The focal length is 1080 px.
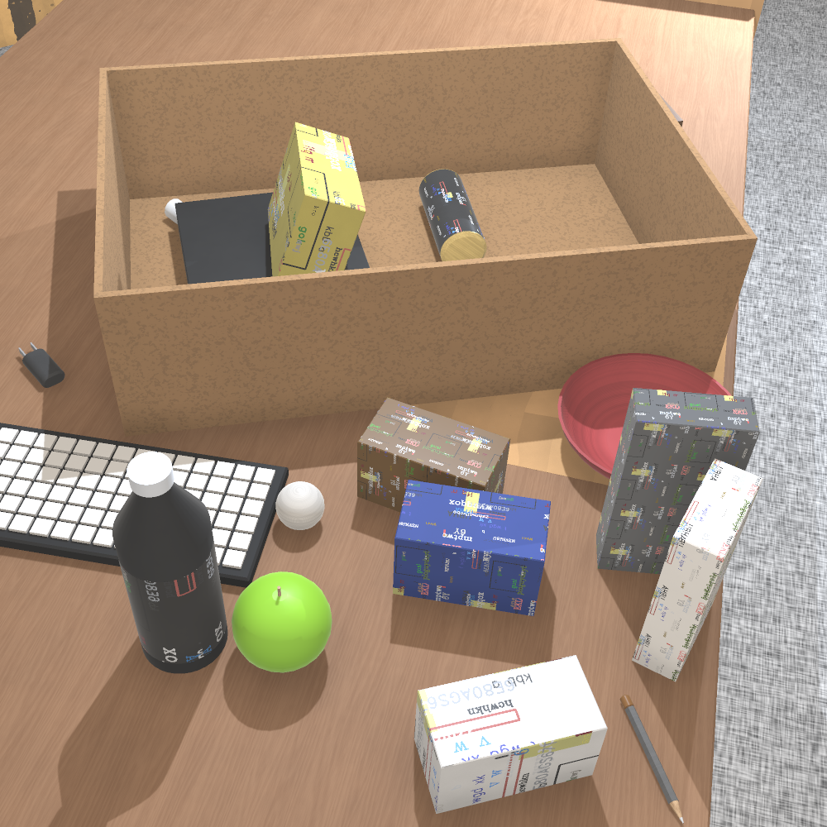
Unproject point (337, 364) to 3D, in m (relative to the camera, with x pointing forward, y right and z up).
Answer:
(1.012, -0.072, 0.046)

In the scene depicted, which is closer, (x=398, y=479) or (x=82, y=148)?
(x=398, y=479)

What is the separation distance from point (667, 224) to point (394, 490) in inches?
18.22

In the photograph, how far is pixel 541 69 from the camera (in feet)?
4.183

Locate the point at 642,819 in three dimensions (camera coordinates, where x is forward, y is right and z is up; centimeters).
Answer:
(78.0, 16.6, -29.4)

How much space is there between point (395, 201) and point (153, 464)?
669mm

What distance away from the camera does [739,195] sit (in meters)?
1.352

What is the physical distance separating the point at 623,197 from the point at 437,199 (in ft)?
0.774

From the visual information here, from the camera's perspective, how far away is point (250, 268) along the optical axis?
1.145 meters

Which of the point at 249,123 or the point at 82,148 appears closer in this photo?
the point at 249,123

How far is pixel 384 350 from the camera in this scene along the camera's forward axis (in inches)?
39.78

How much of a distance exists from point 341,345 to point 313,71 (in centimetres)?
39.9

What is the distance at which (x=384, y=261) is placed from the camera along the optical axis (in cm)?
122.6

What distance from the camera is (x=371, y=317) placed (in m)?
0.978

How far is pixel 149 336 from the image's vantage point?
946 millimetres

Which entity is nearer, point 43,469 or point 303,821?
point 303,821

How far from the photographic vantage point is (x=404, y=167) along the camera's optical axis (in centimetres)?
133.5
